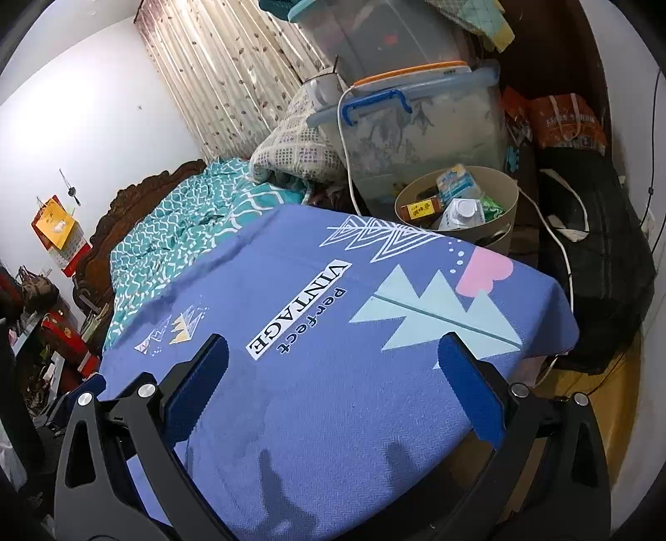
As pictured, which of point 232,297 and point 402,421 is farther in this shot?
point 232,297

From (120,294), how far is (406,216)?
128.2cm

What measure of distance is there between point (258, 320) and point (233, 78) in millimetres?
1770

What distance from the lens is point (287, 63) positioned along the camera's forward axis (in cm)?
107.7

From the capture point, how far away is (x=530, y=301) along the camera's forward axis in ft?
0.579

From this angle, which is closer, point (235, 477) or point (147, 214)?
point (235, 477)

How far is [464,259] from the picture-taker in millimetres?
247

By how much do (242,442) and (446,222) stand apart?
0.372m

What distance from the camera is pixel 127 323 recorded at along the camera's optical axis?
58.8 centimetres

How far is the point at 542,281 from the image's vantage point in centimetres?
18.2

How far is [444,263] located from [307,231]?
296 millimetres

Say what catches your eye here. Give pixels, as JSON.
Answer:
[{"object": "clear storage box", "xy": [416, 121]}]

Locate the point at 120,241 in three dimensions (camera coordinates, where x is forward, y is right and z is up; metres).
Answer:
(1.659, -1.847, 0.222)

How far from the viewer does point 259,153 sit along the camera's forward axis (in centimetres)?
74.4

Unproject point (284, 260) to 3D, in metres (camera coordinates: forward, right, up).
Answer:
(0.438, -0.083, 0.012)

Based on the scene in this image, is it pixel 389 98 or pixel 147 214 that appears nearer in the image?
pixel 389 98

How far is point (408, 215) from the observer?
1.215 ft

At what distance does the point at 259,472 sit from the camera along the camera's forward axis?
0.538ft
